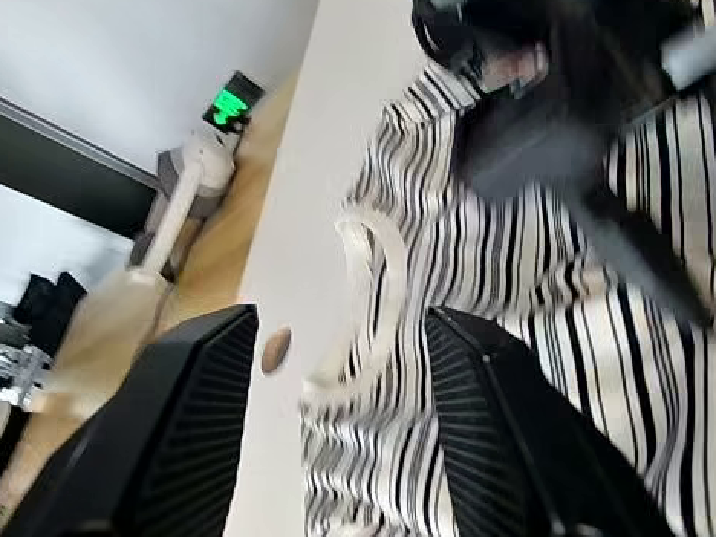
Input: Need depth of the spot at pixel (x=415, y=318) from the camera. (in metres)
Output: Roughly 0.27 m from the viewpoint.
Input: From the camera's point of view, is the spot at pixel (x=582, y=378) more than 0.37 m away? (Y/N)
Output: N
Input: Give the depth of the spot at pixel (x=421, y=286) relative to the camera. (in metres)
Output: 0.28 m.
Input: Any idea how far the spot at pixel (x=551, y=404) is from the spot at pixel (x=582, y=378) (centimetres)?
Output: 13 cm
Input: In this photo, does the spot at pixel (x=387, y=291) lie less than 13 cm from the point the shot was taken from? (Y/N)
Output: N
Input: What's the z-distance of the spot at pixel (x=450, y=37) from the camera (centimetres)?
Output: The depth is 18 cm.
